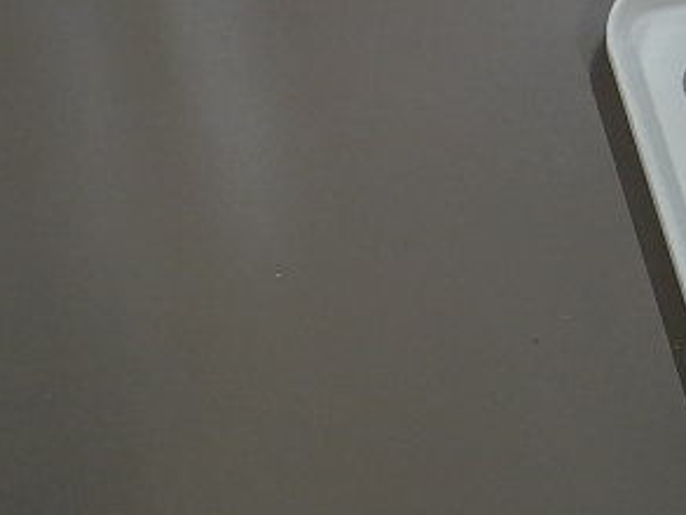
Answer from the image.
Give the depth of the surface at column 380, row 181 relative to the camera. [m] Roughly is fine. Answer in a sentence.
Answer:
The camera is separated from the surface at column 380, row 181 by 0.43 metres.
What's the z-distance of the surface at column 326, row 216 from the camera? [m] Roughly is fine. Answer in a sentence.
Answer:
The range from the camera to the surface at column 326, row 216 is 0.42 metres.
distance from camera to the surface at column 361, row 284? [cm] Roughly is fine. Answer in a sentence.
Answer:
In camera coordinates, the surface at column 361, row 284 has a depth of 41 centimetres.
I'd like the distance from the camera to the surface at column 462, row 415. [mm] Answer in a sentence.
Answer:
The camera is separated from the surface at column 462, row 415 by 390 millimetres.
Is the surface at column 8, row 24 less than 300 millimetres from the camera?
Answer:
no
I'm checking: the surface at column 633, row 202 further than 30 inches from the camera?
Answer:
no
